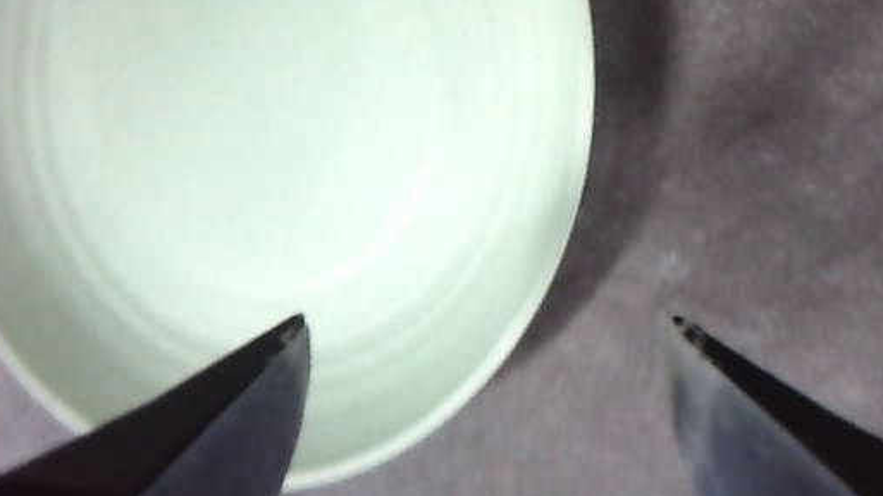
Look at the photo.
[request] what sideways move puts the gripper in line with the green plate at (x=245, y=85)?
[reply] Roughly 0.069 m to the left for the green plate at (x=245, y=85).
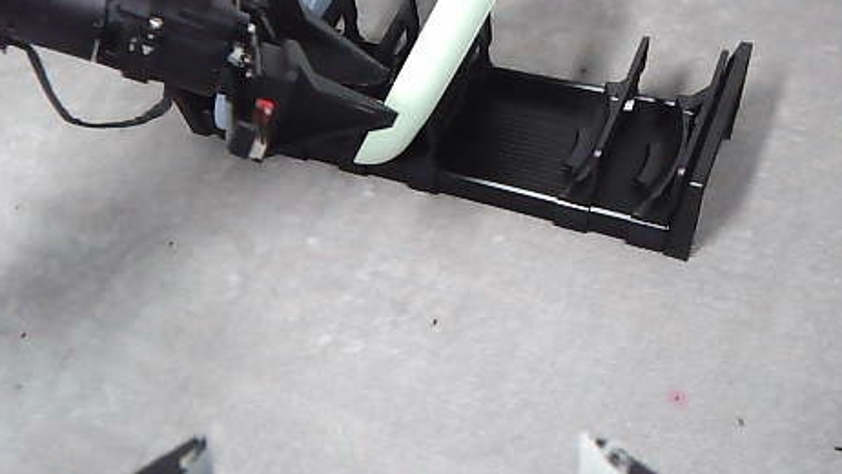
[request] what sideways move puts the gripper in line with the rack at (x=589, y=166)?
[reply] Roughly 0.119 m to the right for the rack at (x=589, y=166).
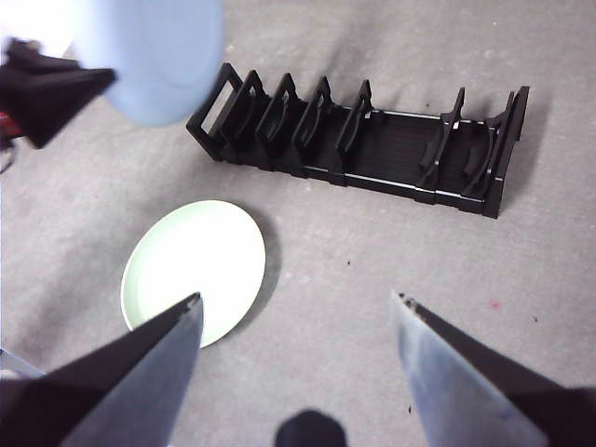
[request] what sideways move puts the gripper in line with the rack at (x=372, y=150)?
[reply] Roughly 0.088 m to the right for the rack at (x=372, y=150).
